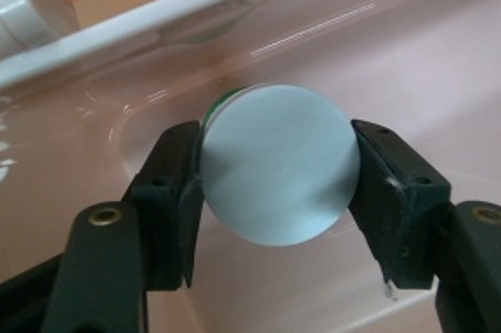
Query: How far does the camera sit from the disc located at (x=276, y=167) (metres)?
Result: 0.084
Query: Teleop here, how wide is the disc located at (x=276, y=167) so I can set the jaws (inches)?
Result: 1.4
